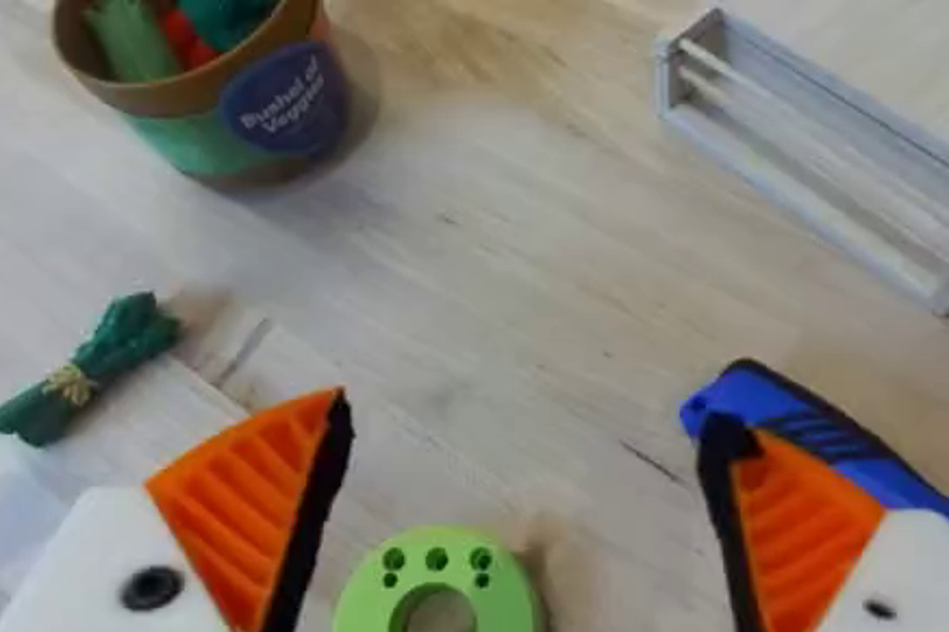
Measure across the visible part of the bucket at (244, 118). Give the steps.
Real span ~ 12.9 cm
Edge pixels: (92, 91), (346, 91)
Span in the image = 346 - 92 = 254 px
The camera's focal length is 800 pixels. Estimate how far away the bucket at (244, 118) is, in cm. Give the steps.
Depth = focal length * real span / span in the image = 800 * 12.9 / 254 = 40.6 cm
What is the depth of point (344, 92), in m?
0.46
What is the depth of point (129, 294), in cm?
45.4
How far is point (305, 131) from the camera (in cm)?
43.9
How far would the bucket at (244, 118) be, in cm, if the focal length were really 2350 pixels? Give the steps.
Depth = focal length * real span / span in the image = 2350 * 12.9 / 254 = 119.4 cm
